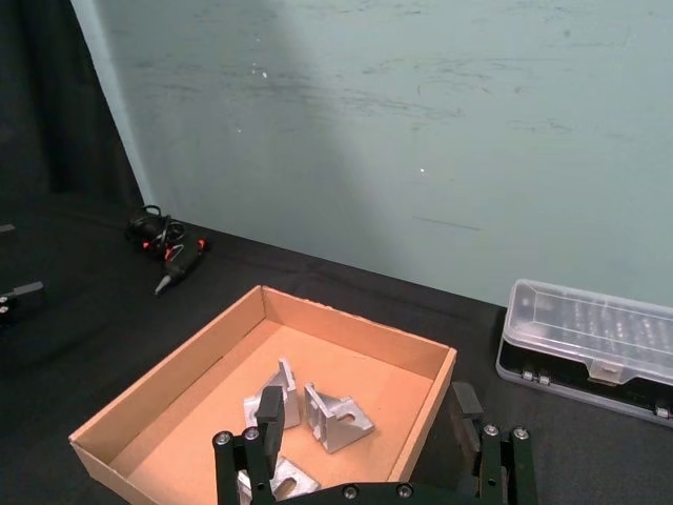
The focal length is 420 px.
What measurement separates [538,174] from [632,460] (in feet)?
1.38

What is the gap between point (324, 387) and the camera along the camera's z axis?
1.142ft

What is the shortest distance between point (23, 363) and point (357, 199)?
560mm

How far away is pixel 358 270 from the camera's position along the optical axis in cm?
50.1

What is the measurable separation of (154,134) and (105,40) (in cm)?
22.2

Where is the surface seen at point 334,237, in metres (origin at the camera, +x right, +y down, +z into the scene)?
(-0.002, -0.033, 0.855)

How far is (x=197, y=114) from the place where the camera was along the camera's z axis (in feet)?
2.94

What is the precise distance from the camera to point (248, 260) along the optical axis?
531 millimetres

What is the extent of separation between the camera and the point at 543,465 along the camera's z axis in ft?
0.94

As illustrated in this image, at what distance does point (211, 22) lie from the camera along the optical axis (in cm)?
77.2

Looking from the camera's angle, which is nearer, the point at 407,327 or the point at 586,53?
the point at 407,327

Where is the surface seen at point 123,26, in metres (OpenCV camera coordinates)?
(-0.459, -0.491, 0.888)

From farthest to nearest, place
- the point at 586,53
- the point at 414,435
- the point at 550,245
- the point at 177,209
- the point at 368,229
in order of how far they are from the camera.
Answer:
the point at 177,209, the point at 368,229, the point at 550,245, the point at 586,53, the point at 414,435

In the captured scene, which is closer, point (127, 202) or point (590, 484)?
point (590, 484)

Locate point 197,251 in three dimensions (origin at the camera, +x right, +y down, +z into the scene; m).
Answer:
(-0.175, -0.002, 0.522)

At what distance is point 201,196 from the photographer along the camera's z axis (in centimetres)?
101.0

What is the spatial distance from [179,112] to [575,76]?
0.77 metres

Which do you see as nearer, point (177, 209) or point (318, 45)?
point (318, 45)

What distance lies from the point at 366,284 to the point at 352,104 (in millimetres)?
366

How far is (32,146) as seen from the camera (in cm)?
80.6

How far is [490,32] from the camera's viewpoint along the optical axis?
0.55 m

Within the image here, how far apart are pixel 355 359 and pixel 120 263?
0.34 meters

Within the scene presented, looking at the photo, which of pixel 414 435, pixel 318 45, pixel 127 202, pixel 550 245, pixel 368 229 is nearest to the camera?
pixel 414 435
